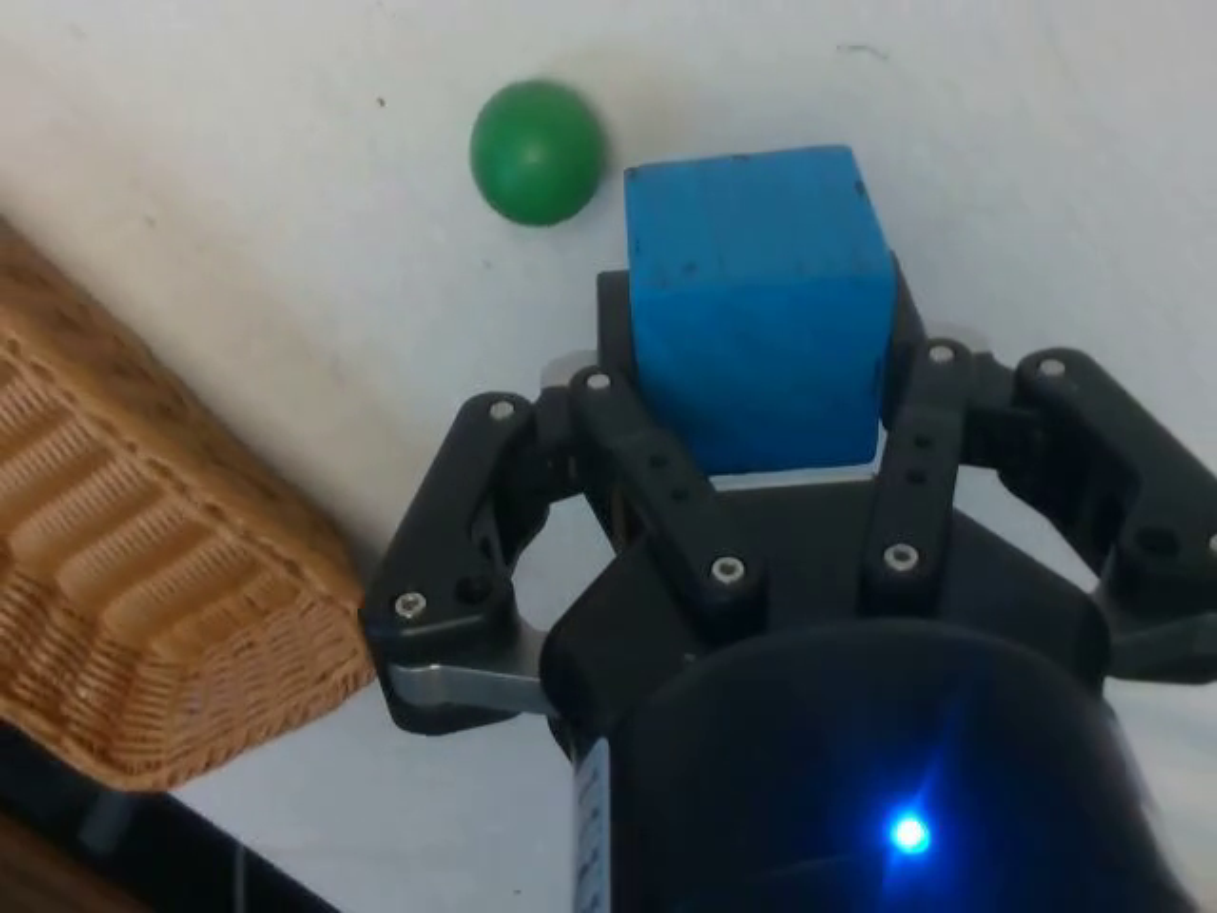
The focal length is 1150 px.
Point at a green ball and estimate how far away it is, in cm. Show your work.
Location: (539, 137)
Endpoints: (538, 80), (538, 225)
Size in the image = 225 − 80 = 145 px
Physical size ≈ 4.3 cm
Depth = focal length × physical size / size in the image = 1150 × 4.3 / 145 = 34.1 cm
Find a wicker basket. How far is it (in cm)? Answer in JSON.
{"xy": [179, 600], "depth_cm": 53.5}
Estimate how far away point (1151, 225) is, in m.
0.384
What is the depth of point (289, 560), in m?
0.450
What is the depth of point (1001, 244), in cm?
39.5
